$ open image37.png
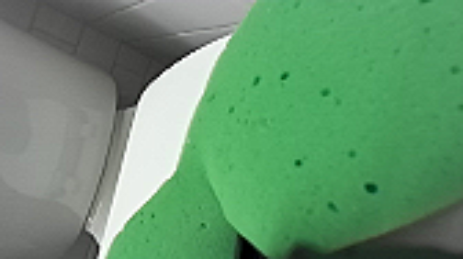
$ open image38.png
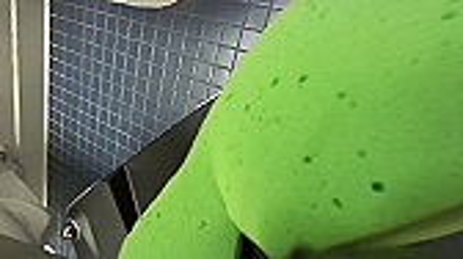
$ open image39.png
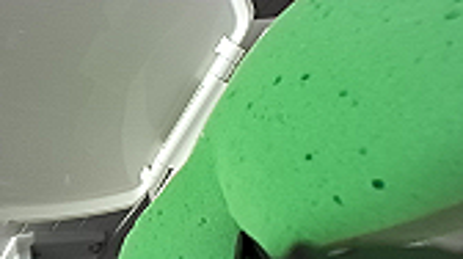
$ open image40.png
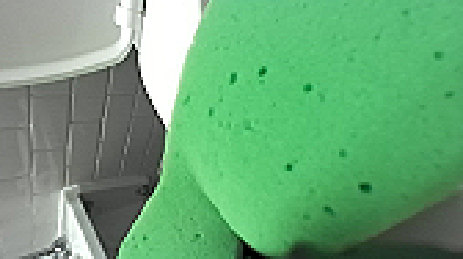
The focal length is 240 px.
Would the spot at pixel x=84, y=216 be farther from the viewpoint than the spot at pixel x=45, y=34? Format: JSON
{"answer": true}
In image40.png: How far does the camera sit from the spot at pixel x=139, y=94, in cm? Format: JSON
{"answer_cm": 67.6}
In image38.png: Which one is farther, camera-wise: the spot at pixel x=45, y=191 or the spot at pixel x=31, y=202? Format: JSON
{"answer": "spot at pixel x=45, y=191"}
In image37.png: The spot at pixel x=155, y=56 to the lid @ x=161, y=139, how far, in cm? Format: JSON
{"answer_cm": 33.3}
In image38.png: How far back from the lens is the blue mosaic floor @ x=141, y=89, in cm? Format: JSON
{"answer_cm": 75.8}
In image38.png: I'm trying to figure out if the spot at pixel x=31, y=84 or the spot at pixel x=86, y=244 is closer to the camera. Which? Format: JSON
{"answer": "spot at pixel x=86, y=244"}
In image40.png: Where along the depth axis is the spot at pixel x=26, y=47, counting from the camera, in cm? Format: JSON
{"answer_cm": 22.8}
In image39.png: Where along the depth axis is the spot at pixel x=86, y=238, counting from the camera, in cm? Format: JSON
{"answer_cm": 83.1}
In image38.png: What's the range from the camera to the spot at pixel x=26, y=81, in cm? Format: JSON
{"answer_cm": 92.8}
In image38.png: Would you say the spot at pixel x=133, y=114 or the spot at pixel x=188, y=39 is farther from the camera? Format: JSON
{"answer": "spot at pixel x=133, y=114"}
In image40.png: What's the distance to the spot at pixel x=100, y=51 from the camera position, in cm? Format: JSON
{"answer_cm": 25.5}
